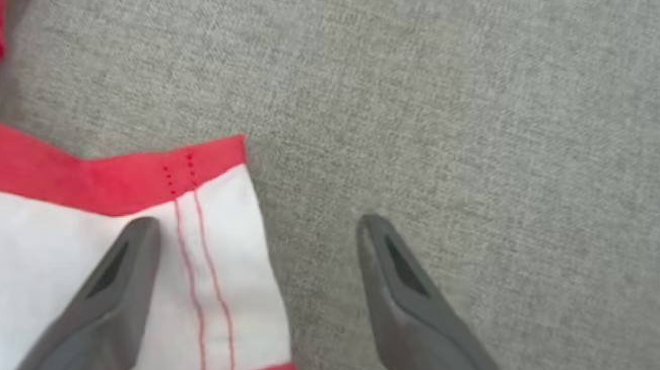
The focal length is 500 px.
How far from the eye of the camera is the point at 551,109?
0.124 metres

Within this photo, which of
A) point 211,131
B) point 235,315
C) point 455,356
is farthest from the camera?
point 211,131

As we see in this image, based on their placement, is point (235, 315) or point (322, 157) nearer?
point (235, 315)

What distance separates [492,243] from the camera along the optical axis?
0.116 m

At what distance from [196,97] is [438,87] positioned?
5.8cm

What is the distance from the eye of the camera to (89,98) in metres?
0.114

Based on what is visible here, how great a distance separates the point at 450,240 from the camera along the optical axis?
116 mm

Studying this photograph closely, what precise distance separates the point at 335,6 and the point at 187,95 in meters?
0.043

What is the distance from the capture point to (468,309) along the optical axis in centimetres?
11.3

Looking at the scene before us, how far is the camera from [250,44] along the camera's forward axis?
0.395 feet

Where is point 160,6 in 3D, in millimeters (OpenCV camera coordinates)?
(-43, -45, 120)

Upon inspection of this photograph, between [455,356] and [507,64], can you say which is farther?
[507,64]

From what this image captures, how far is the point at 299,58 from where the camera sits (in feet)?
0.396

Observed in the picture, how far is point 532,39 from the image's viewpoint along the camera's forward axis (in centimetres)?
12.7

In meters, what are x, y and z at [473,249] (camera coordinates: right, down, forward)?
(0.032, 0.014, 0.116)

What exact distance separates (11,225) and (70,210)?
0.035ft

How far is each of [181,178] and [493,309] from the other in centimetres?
7.4

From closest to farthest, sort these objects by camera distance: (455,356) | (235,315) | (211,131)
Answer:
(455,356) < (235,315) < (211,131)

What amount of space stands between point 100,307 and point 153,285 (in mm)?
16

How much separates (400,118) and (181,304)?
0.065 m

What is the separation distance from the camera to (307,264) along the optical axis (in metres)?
0.112

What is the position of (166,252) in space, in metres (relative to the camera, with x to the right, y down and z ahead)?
(-0.032, 0.013, 0.095)

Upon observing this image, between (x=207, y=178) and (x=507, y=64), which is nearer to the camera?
(x=207, y=178)
